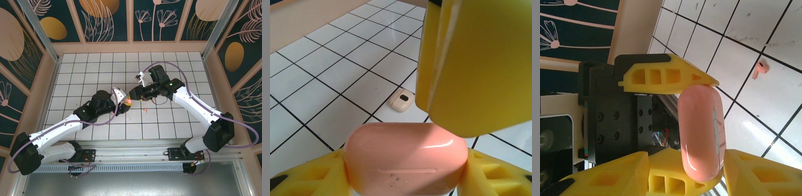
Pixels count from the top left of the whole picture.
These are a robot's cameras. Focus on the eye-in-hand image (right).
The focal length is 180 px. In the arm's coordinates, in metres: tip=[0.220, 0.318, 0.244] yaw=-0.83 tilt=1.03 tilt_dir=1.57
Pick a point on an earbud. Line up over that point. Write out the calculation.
Earbud: pixel (760, 68)
Where the gripper would land: (700, 156)
Gap right in the image ≈ -0.065 m, ignoring height (the point only appears right of the landing spot because of the viewpoint)
Gap up in the image ≈ 0.107 m
Image right, in the arm's axes = (cos(yaw), sin(yaw)) = (cos(-0.83), sin(-0.83)) = (0.675, -0.738)
Image up, in the arm's axes = (-sin(yaw), cos(yaw)) = (0.738, 0.675)
Move = gap right × image right + gap up × image up = -0.065 × (0.675, -0.738) + 0.107 × (0.738, 0.675) = (0.035, 0.120) m
Goal = tip + move = (0.220, 0.318) + (0.035, 0.120) = (0.255, 0.438) m
Distance to move = √(0.035² + 0.120²) = 0.125 m
Lined up before the move (within 0.02 m)? 0.125 ≥ 0.02, so no
